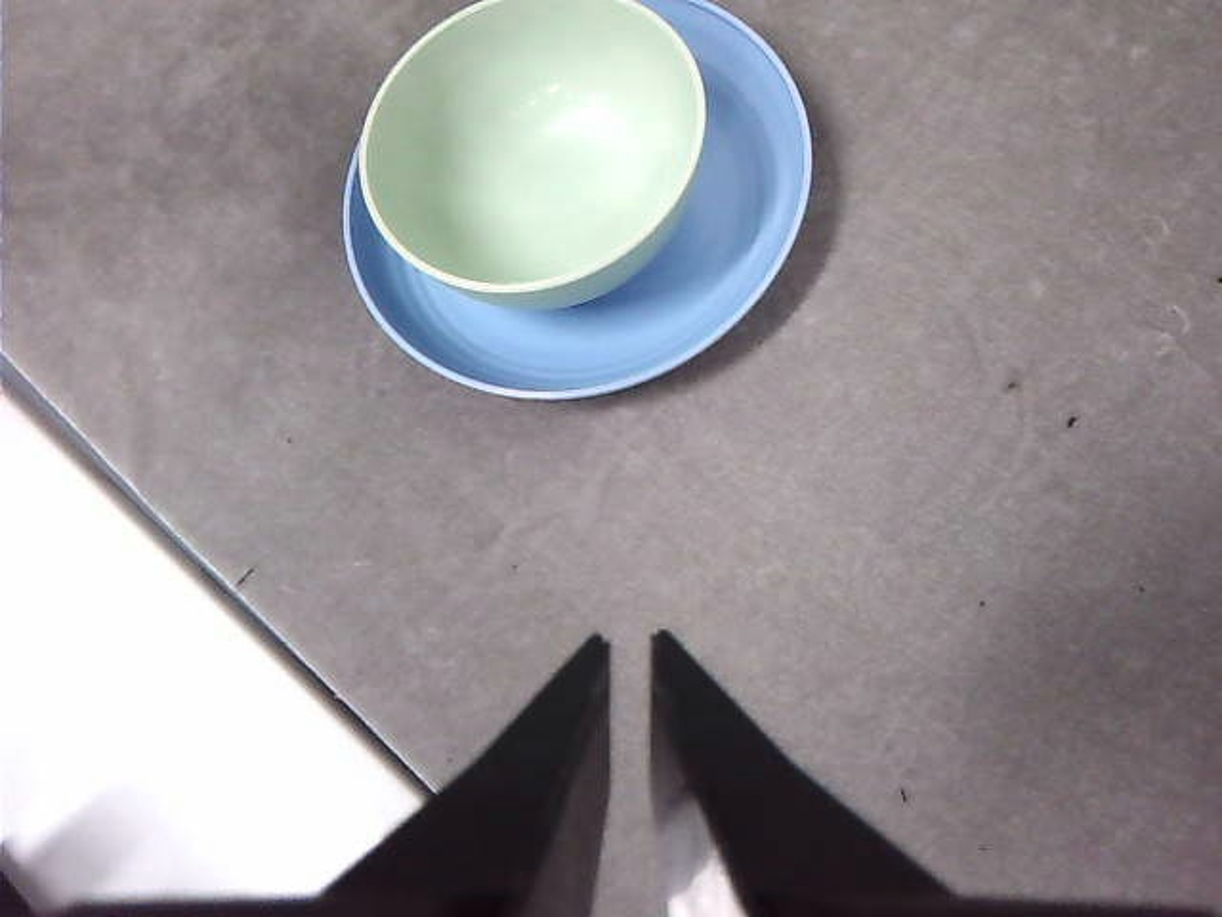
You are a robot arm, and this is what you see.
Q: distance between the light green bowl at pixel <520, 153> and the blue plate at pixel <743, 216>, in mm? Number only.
105
